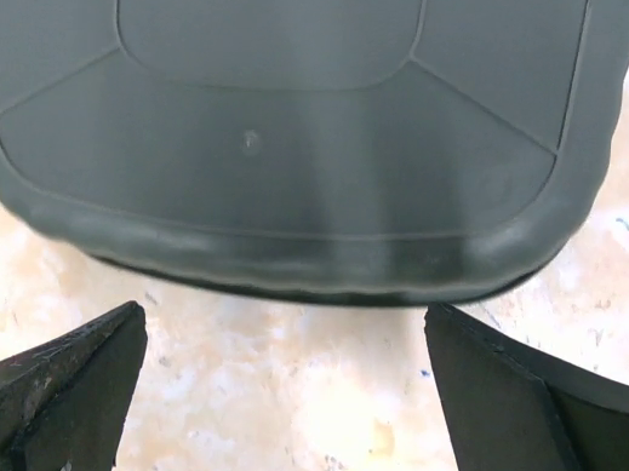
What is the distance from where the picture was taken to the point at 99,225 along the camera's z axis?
164mm

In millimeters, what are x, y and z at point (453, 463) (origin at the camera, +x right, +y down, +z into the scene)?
(62, 102, 210)

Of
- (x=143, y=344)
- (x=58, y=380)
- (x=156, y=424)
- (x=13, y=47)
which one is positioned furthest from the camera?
(x=156, y=424)

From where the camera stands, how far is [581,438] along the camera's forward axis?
71mm

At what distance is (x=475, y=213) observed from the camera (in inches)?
5.81

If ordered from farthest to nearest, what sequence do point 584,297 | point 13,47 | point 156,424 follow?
point 156,424 > point 584,297 > point 13,47

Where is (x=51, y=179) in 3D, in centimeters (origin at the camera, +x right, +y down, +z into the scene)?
(-9.2, -2.0, 16.3)

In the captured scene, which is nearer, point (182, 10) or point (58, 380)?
point (58, 380)

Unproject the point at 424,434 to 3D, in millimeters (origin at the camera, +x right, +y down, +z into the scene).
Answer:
(49, 89, 211)

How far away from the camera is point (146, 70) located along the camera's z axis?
0.16m

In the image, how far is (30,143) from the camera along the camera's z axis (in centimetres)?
16.4

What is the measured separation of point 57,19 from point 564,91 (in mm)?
167

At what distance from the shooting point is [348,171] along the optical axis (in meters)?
0.15

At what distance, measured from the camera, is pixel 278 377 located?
218 mm

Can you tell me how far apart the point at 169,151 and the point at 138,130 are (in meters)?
0.01

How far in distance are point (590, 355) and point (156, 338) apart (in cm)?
19.5

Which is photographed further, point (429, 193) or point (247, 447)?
point (247, 447)

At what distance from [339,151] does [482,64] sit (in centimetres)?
5.0

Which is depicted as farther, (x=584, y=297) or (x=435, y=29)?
(x=584, y=297)

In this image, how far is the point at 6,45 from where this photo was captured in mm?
165

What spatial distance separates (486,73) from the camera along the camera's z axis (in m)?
0.15

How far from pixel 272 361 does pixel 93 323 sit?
0.11 metres

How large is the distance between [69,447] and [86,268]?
14.9cm
